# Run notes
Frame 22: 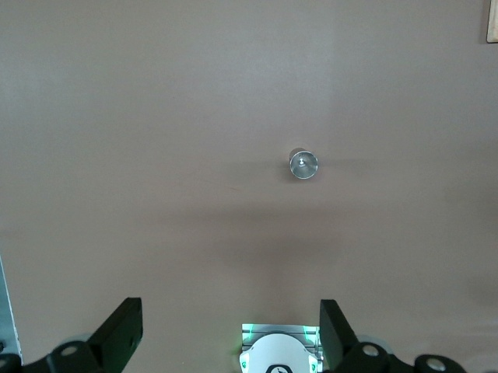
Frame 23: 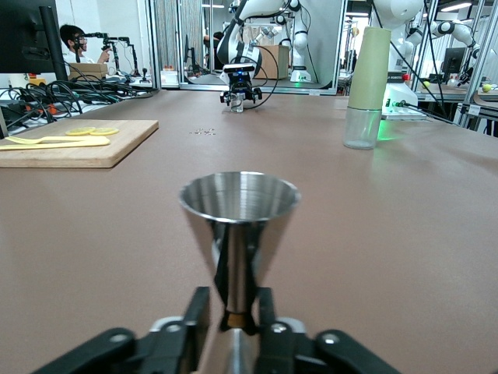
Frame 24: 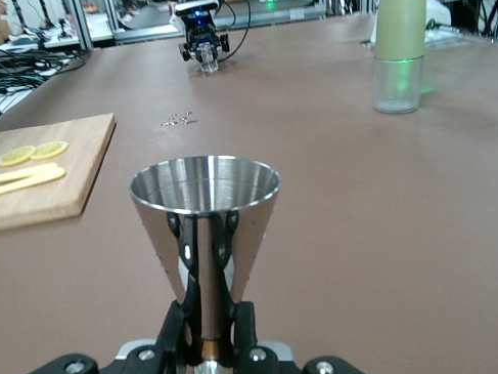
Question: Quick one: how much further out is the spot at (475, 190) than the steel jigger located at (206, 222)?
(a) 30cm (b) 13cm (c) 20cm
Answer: (a)

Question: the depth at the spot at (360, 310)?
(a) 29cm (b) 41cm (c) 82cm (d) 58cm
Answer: (a)

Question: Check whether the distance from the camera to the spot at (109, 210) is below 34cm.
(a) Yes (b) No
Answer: (b)

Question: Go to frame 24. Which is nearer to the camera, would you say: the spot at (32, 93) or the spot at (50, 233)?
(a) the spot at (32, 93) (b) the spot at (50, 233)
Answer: (b)

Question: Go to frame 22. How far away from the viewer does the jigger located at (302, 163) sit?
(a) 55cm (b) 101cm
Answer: (a)

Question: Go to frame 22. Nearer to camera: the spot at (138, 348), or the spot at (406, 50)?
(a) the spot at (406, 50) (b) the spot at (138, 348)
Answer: (a)

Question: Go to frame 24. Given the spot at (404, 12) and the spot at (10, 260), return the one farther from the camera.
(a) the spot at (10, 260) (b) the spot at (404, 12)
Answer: (b)

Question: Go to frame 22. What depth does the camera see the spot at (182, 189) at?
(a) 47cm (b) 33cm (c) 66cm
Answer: (c)

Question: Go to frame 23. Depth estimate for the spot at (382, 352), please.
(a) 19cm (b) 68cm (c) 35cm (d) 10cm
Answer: (a)

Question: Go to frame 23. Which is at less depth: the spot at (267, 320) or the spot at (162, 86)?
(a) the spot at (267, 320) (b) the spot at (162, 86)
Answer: (a)

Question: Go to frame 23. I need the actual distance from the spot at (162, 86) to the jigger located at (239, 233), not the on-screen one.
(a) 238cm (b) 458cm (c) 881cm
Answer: (a)

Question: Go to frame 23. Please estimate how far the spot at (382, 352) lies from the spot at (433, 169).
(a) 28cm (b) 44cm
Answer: (b)

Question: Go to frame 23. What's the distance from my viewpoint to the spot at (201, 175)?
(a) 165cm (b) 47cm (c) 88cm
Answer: (b)

